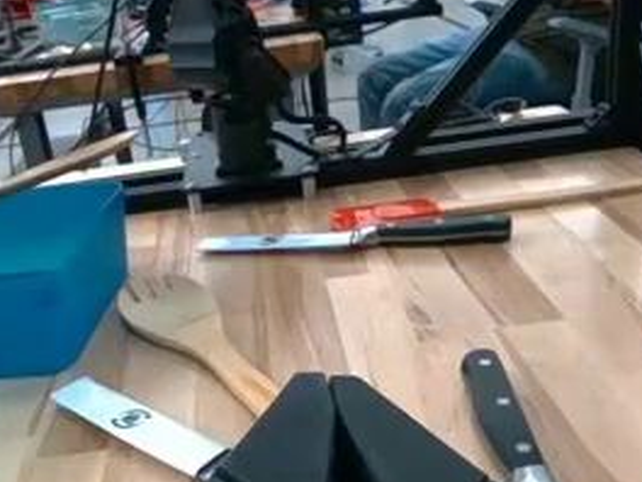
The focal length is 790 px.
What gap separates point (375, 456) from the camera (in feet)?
0.259

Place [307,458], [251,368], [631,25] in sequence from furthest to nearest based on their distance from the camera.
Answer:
1. [631,25]
2. [251,368]
3. [307,458]

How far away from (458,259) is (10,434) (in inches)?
13.08

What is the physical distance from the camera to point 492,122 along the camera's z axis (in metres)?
0.857

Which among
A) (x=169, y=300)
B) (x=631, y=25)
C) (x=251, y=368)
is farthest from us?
(x=631, y=25)

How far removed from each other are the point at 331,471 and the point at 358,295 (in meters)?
0.464

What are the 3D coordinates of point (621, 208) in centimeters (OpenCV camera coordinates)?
(23.5, -2.5, 64.5)

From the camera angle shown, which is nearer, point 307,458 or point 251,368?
point 307,458

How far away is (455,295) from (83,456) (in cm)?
26.3

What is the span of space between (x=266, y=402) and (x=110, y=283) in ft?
0.678

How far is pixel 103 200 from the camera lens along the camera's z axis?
0.619 m

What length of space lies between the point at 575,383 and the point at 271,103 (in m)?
0.424

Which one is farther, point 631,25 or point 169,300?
point 631,25

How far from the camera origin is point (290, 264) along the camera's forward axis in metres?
0.605

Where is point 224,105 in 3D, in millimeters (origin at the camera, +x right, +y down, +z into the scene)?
(-91, -125, 736)

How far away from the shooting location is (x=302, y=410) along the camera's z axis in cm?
9.2

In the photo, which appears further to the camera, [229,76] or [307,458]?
[229,76]

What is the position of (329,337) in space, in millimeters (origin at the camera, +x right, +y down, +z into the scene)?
(4, 60, 489)

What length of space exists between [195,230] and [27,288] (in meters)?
0.266

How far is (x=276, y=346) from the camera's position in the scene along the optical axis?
48.0cm

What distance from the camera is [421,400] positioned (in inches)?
16.32

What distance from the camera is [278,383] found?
17.27 inches

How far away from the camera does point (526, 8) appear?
73.5 cm
